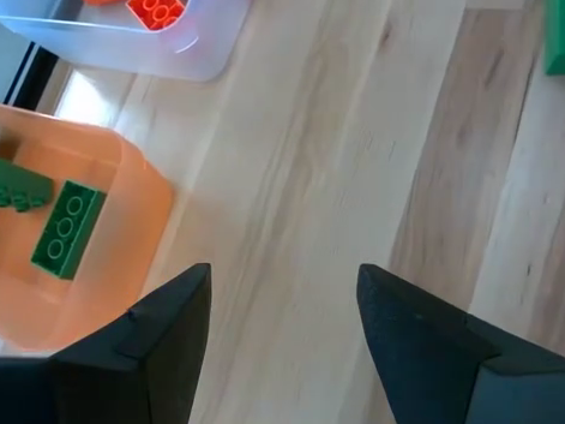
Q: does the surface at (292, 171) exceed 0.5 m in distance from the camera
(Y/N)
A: N
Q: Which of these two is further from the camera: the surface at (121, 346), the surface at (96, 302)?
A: the surface at (96, 302)
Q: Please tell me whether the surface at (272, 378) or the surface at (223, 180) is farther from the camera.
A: the surface at (223, 180)
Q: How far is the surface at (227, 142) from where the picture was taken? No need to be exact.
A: 0.26 m
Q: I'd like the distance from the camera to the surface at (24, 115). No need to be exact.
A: 0.25 m
